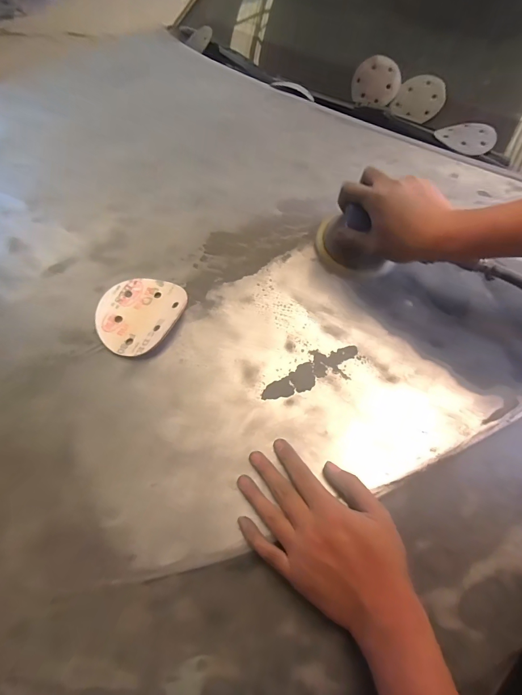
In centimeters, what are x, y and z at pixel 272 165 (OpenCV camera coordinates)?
(2.2, -34.6, 65.8)

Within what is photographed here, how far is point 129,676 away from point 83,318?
0.393 meters

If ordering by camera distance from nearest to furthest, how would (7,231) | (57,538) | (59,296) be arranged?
1. (57,538)
2. (59,296)
3. (7,231)

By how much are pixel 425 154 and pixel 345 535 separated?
0.701 metres

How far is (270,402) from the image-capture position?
0.411 meters

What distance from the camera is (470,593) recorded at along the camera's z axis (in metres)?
0.336

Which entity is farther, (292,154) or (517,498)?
(292,154)

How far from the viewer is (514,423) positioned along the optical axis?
1.259ft

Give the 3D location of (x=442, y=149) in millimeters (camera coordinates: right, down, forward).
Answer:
(361, -394, 692)

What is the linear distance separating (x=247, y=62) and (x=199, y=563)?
1.272m

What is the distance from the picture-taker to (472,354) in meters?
0.431

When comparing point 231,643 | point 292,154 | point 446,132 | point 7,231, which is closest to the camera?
point 231,643

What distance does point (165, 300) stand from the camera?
46.9cm

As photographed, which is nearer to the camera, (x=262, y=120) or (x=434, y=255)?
(x=434, y=255)

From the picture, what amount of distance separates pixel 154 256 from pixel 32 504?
13.87 inches

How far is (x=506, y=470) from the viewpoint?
376 millimetres

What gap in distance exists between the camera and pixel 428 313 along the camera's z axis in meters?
0.471

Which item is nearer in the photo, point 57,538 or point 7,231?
point 57,538

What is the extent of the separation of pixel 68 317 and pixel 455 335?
20.17 inches

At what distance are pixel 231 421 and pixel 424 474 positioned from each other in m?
0.212

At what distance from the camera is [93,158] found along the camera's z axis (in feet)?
2.227

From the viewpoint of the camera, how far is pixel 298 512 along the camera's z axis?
0.326 meters

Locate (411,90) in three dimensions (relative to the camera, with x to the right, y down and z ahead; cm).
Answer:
(35.8, -61.1, 82.4)
